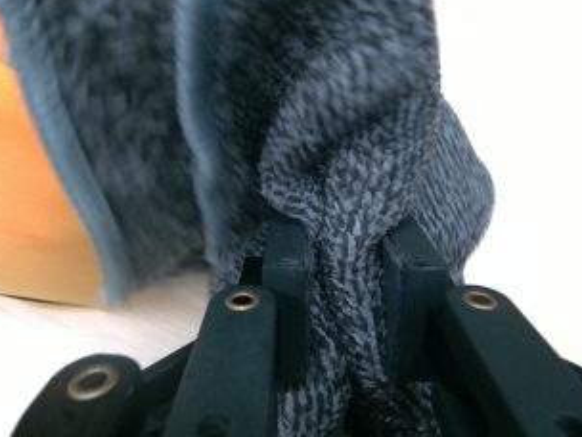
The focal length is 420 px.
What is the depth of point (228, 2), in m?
0.073
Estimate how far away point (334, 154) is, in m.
0.084
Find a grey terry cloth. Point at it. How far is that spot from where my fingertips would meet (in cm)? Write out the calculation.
Where the fingertips would meet: at (332, 231), depth ≈ 11.2 cm
Grey terry cloth: at (234, 94), depth ≈ 8.1 cm
Ahead = object depth - fingertip depth = 8.1 - 11.2 = -3.1 cm
Right of the fingertips ≈ -2.2 cm
Down from the fingertips ≈ -2.8 cm
Total distance = √(ahead² + right² + down²) = √((-3.1)² + (-2.2)² + (-2.8)²) = 4.7 cm
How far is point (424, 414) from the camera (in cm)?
7.9
